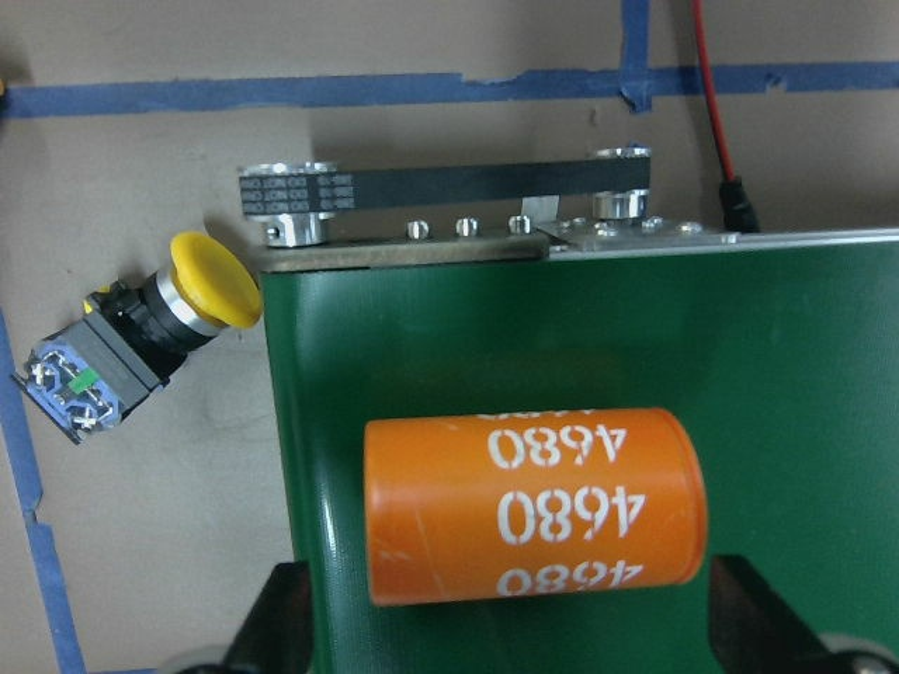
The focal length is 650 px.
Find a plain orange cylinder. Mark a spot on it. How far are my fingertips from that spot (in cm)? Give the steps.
Where the fingertips would meet: at (503, 573), depth ≈ 16.0 cm
Plain orange cylinder: at (523, 504), depth ≈ 15.1 cm
Ahead = object depth − fingertip depth = 15.1 − 16.0 = -0.9 cm
Right of the fingertips ≈ 0.4 cm
Down from the fingertips ≈ -1.9 cm
Distance = √(ahead² + right² + down²) = √((-0.9)² + 0.4² + (-1.9)²) = 2.1 cm
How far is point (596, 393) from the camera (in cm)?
18.7
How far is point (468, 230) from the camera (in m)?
0.18
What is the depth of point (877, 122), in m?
0.25
